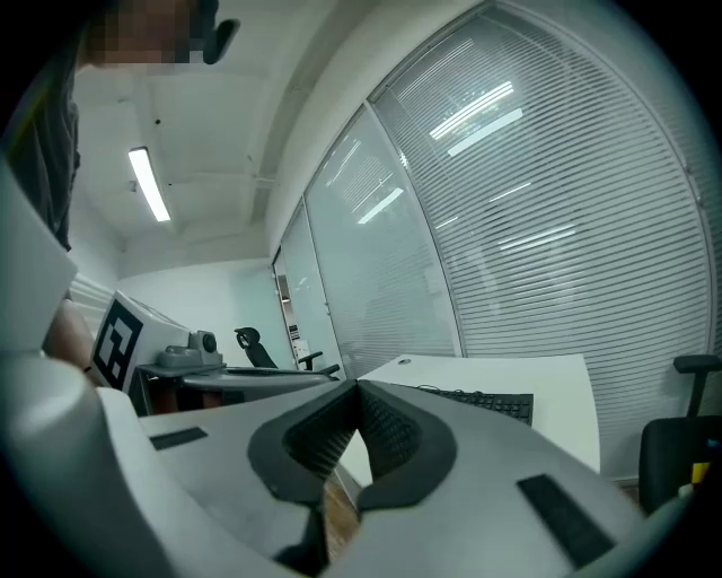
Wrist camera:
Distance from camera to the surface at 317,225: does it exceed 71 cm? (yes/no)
yes
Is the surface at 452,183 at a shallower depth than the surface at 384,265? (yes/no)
yes
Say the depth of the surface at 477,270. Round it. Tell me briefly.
I'd estimate 57 cm.
